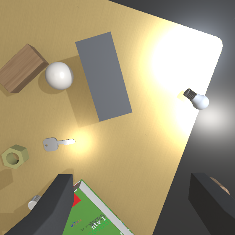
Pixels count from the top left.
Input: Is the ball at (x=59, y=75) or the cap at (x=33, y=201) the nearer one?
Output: The ball.
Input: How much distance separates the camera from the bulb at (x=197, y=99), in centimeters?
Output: Approx. 24.0cm.
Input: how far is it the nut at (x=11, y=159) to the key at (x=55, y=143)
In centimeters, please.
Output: Approx. 7.7cm.
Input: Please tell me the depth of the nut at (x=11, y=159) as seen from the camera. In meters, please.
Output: Approx. 0.262m.
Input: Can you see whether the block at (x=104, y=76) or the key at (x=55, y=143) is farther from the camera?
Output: The key.
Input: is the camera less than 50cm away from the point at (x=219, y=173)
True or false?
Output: True.
